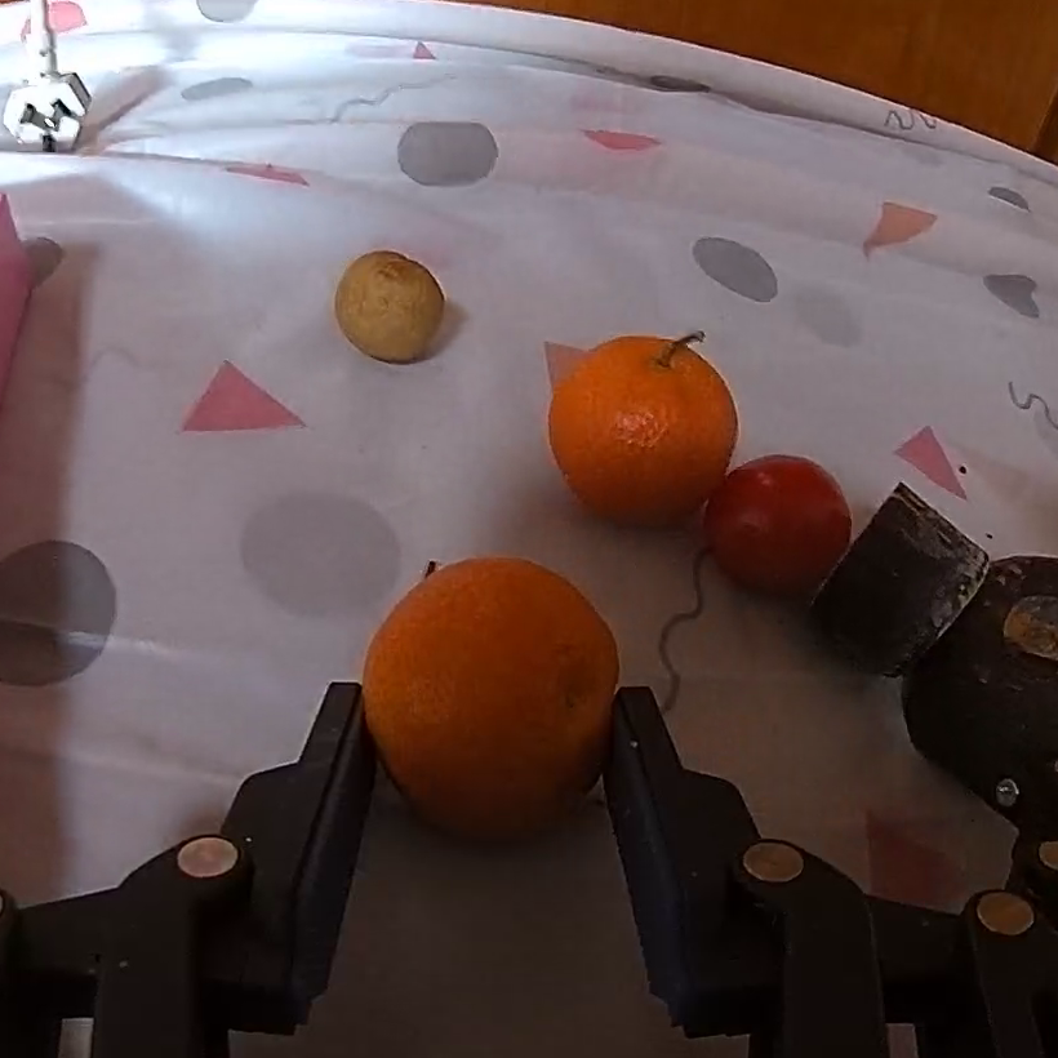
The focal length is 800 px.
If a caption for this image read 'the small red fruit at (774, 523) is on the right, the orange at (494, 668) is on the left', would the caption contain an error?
No.

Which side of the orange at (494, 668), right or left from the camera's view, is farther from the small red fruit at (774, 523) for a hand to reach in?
Left.

